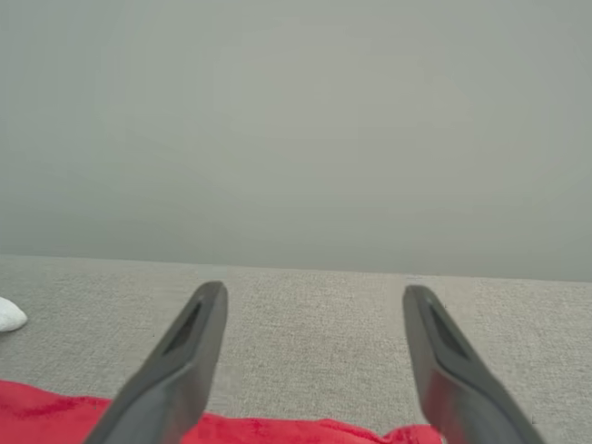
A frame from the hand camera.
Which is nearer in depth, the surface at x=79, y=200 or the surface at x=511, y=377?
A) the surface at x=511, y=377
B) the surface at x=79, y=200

A

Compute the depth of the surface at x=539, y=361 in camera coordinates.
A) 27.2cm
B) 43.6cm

A

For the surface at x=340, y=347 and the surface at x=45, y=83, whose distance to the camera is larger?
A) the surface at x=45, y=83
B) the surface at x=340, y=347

A

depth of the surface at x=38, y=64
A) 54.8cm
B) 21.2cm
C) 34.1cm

A

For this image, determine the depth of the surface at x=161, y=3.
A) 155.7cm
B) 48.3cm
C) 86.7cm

B

